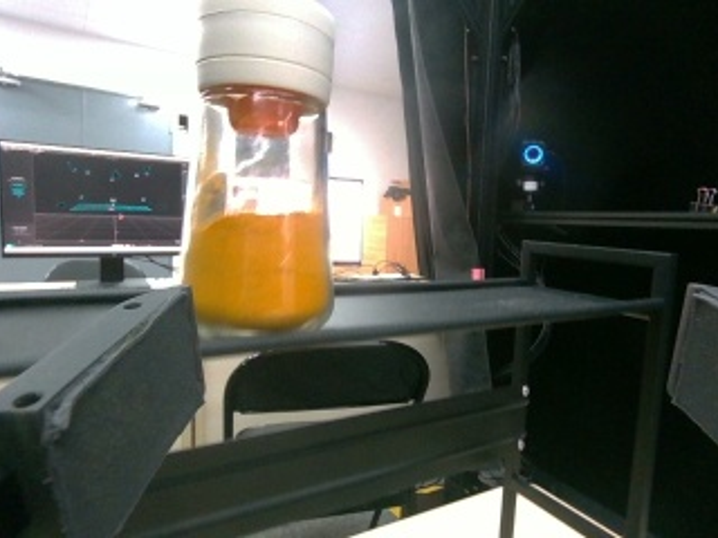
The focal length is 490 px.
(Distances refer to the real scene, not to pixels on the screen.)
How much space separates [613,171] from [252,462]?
1.32 metres

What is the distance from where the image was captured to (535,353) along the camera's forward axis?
61.45 inches

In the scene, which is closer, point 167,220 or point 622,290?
point 622,290

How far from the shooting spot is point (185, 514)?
25.9 centimetres

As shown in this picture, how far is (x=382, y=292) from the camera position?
1.188 ft

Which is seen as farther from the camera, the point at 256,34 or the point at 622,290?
the point at 622,290

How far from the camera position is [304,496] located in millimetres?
285

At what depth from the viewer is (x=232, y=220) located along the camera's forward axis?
20.4 centimetres

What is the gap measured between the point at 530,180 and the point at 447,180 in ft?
0.86

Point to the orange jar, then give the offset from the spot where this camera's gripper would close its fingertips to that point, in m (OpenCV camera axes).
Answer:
[261, 178], offset (-0.056, -0.046, 0.095)

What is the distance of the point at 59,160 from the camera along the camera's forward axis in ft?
5.20

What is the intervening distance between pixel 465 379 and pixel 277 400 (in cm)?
76.4

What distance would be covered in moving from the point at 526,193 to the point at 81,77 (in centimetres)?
257.4

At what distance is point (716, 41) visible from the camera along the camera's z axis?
1062mm

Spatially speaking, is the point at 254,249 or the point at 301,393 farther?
the point at 301,393

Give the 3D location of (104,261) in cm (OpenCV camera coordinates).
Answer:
(-88.3, -2.7, 174.4)

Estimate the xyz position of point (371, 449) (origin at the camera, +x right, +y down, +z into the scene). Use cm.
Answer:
(0.8, 11.3, 30.5)

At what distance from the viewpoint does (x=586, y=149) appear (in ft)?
4.47
